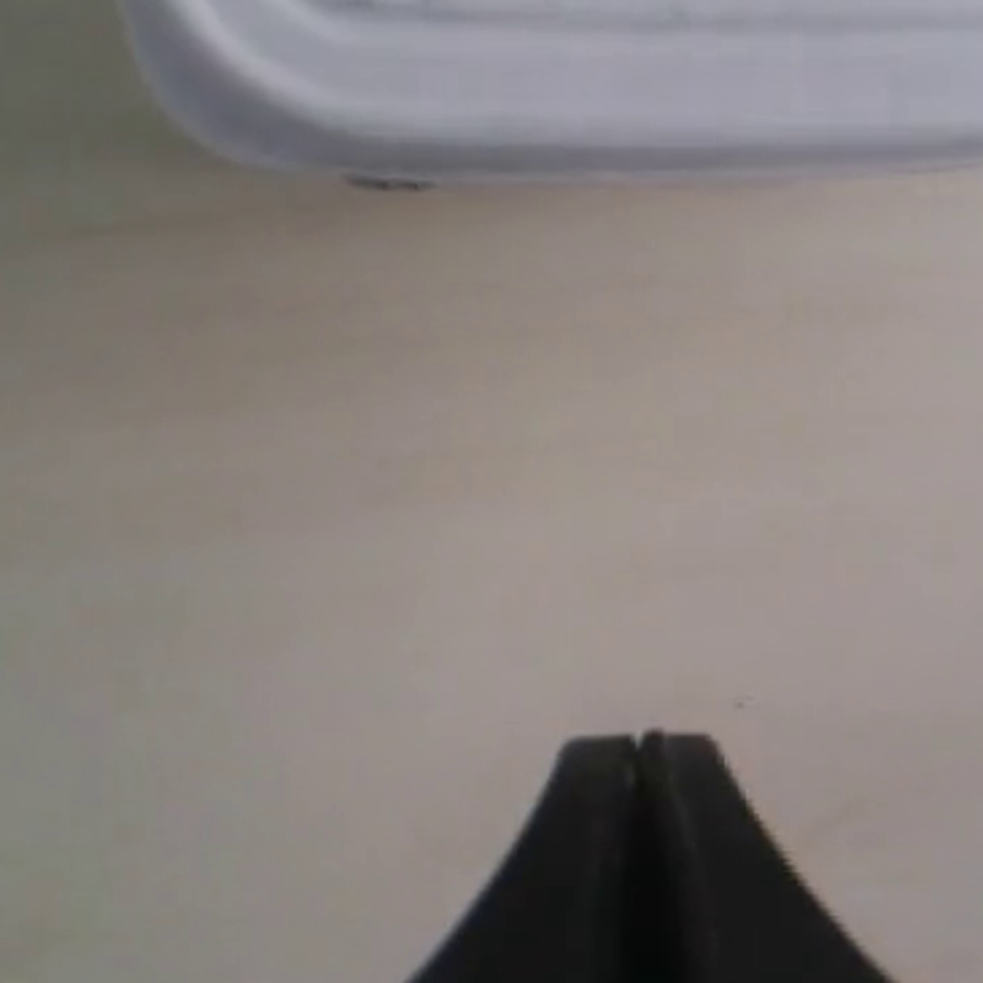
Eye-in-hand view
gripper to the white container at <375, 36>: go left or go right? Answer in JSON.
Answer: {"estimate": "left"}
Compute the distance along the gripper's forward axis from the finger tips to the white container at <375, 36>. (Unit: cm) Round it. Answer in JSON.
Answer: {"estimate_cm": 5}
